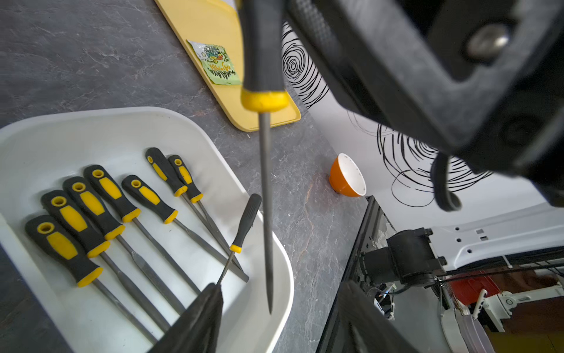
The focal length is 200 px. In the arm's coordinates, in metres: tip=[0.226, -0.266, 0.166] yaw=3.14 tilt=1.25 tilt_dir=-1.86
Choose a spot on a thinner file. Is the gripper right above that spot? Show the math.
Thinner file: pixel (244, 226)
Where the gripper would land: (173, 319)
Gap right in the image ≈ 0.028 m
Gap up in the image ≈ 0.074 m
Image right, in the arm's axes = (cos(yaw), sin(yaw)) = (cos(3.14), sin(3.14)) = (-1.000, 0.002)
Image up, in the arm's axes = (-sin(yaw), cos(yaw)) = (-0.002, -1.000)
Move = gap right × image right + gap up × image up = 0.028 × (-1.000, 0.002) + 0.074 × (-0.002, -1.000) = (-0.028, -0.074) m
Target = tip + move = (0.226, -0.266) + (-0.028, -0.074) = (0.198, -0.340) m
Length of the move = √((-0.028)² + (-0.074)²) = 0.079 m
Lined up (within 0.02 m)? 0.079 ≥ 0.02, so no
